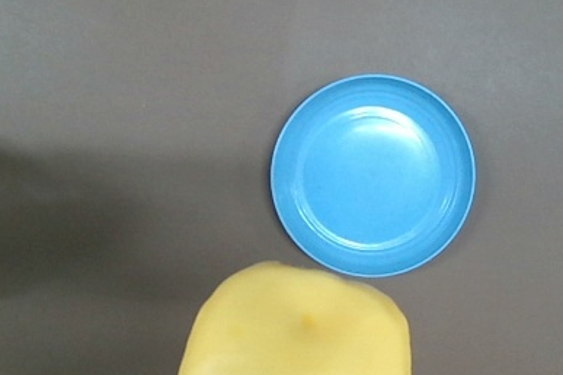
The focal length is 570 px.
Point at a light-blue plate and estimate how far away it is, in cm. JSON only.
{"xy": [374, 167], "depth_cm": 56.1}
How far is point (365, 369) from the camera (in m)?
0.12
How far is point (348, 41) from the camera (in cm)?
54.4
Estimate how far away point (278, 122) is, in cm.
55.7
